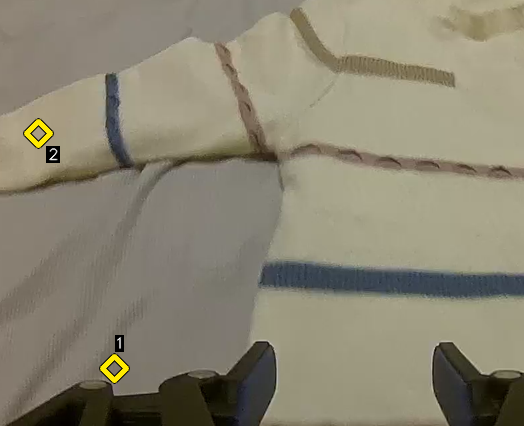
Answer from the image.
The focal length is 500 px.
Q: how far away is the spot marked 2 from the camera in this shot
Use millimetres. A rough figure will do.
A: 472 mm
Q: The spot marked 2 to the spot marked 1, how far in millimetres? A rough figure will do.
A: 254 mm
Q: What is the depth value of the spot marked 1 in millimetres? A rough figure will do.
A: 365 mm
